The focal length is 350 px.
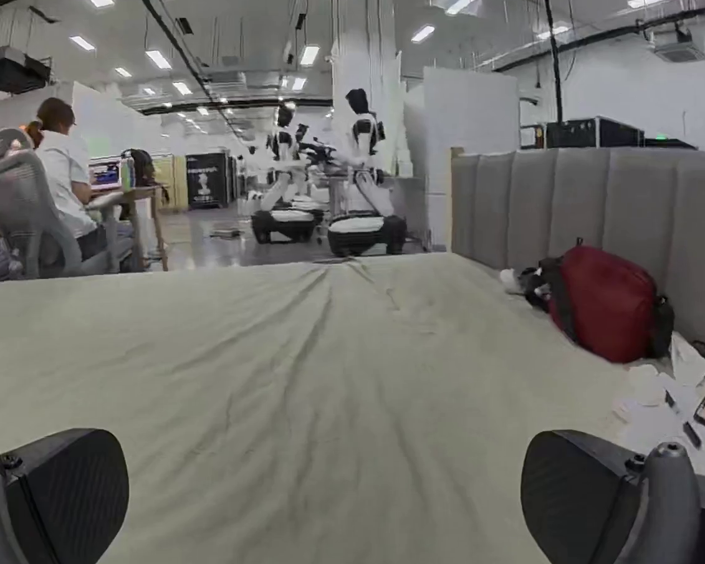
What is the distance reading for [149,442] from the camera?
33.6 cm

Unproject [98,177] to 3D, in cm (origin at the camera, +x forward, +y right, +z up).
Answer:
(174.9, -155.9, 62.8)

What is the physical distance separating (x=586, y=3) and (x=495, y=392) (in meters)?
7.84

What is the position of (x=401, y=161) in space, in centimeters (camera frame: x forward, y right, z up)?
(358.5, 52.5, 126.1)

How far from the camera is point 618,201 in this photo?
57.1 centimetres

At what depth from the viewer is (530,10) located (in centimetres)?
582.8

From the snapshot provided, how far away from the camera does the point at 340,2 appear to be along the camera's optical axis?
16.582 feet

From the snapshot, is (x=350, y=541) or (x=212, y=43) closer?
(x=350, y=541)

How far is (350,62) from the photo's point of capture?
5.40 meters

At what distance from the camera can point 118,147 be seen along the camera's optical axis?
5.98 m

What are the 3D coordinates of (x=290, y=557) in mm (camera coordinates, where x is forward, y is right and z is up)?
(228, -45, -222)

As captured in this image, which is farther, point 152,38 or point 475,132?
point 152,38

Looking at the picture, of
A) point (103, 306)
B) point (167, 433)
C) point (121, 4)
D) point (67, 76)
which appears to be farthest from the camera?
point (67, 76)

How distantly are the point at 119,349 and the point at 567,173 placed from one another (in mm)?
983

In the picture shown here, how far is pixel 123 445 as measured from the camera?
1.056 ft

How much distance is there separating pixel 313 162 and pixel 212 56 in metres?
5.80

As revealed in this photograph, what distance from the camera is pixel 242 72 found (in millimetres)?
7109

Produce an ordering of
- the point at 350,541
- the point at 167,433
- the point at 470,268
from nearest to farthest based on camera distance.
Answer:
the point at 350,541 < the point at 167,433 < the point at 470,268

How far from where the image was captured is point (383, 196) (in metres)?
3.18

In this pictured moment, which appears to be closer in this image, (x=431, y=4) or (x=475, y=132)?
(x=475, y=132)

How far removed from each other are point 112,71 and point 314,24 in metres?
4.75

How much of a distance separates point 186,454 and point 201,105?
8.27 metres

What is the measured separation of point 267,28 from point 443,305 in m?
8.33
